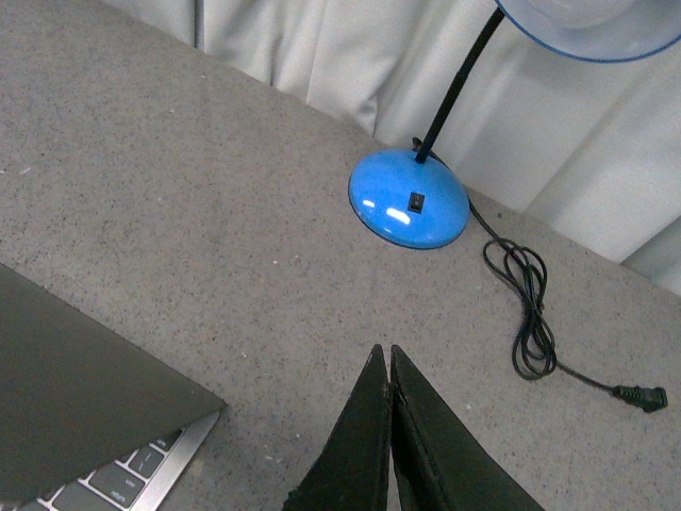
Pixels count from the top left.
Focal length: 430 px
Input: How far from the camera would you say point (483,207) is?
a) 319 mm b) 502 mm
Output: b
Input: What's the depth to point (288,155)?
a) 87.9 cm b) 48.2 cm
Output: b
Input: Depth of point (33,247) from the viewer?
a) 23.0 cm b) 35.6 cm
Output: b
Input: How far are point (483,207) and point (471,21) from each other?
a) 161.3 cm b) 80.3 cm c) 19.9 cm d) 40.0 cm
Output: c
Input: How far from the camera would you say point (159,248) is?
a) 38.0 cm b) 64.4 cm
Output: a
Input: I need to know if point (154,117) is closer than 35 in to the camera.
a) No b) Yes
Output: b
